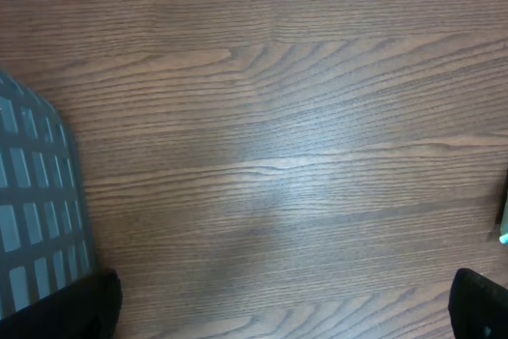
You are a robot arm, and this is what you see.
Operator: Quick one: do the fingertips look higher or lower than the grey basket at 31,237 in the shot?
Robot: Lower.
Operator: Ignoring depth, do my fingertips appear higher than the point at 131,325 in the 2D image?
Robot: Yes.
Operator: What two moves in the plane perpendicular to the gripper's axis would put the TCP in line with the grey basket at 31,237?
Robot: Left: 15.8cm; down: 5.1cm.
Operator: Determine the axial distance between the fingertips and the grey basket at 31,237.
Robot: 8.9cm.
